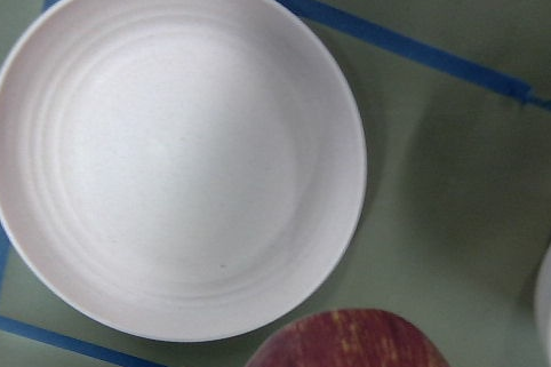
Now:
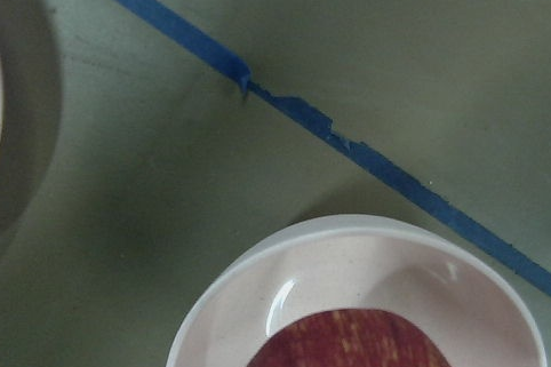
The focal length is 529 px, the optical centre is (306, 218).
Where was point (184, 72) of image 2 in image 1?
[473, 102]
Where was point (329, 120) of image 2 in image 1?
out of view
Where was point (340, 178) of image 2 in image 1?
out of view
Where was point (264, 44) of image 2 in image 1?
[533, 63]
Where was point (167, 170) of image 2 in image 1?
[466, 181]
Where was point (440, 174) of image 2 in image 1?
out of view
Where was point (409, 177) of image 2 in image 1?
out of view
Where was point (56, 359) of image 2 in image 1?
hidden
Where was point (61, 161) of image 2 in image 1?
[383, 195]
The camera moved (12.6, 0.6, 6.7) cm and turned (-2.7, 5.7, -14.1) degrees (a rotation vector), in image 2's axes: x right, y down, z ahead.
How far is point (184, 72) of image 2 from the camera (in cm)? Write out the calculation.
In image 1: (473, 102)
Lens distortion: small
With the camera's turn undone = (473, 102) rotated by (2.7, -5.7, 14.1) degrees = (444, 117)
Parallax in x = 444 − 184 = 260 px
Pixels from centre = 444 − 306 = 138 px
Depth = (focal length × move right − pixels from centre × move ahead) / parallax = (529 × 12.6 − 138 × 6.7) / 260 = (6665.4 − 924.6) / 260 = 5740.8 / 260 = 22.1 cm
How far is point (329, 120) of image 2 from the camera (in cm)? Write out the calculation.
In image 1: out of view, so can't triangulate
Estimated depth ≈ 22.9 cm
